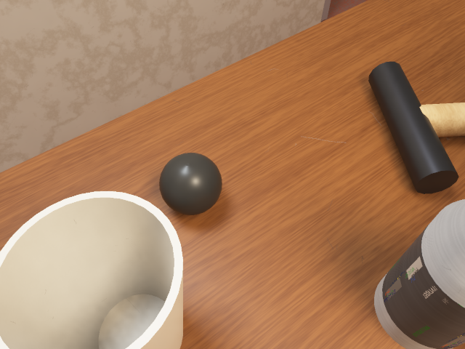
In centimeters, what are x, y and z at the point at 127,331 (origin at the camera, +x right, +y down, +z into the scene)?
(-5.6, 8.4, 19.9)

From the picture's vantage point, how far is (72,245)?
0.161 m

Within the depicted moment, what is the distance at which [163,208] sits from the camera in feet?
0.819

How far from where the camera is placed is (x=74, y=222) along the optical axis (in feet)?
0.506

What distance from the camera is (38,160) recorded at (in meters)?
0.275

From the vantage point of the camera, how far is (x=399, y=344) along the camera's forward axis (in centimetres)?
19.7

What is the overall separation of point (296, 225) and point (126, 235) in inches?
4.55

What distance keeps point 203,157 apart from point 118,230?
8.1 centimetres

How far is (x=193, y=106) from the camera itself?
1.009 feet

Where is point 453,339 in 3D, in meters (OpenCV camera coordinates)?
(0.100, 0.074, 0.167)

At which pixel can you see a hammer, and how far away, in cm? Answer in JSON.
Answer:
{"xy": [418, 128], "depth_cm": 25.6}

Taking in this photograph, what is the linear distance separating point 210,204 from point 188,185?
2.0 cm

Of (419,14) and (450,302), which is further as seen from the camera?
(419,14)

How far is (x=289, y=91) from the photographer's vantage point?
0.318 m

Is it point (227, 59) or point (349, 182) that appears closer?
point (349, 182)

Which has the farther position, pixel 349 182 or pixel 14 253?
pixel 349 182

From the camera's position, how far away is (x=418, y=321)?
17.1cm

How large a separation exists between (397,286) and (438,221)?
1.78 inches
